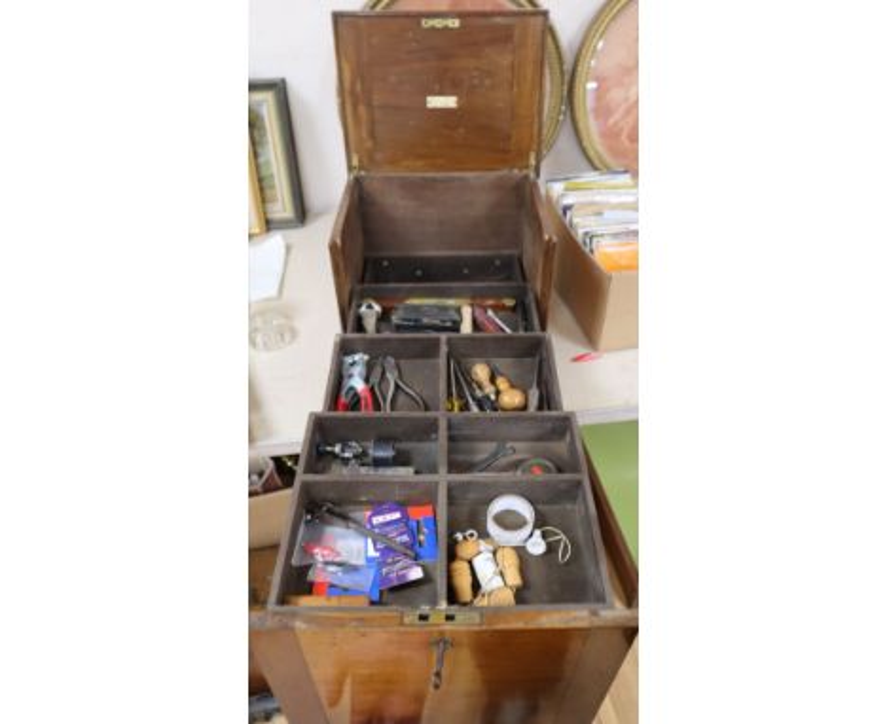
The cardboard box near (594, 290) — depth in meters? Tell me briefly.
1.52 metres.
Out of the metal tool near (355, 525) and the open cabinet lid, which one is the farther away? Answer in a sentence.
The open cabinet lid is deeper.
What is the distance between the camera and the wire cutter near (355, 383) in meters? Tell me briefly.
Somewhere near 1.32 metres.
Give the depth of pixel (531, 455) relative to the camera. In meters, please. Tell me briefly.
Approximately 1.25 metres.
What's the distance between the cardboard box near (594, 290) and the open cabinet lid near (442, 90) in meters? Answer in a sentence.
I get 0.47 metres.
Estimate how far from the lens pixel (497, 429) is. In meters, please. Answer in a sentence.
I'd say 1.25 metres.
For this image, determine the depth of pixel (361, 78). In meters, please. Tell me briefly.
Estimated at 1.51 metres.
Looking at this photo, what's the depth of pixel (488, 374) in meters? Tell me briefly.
Around 1.37 metres.
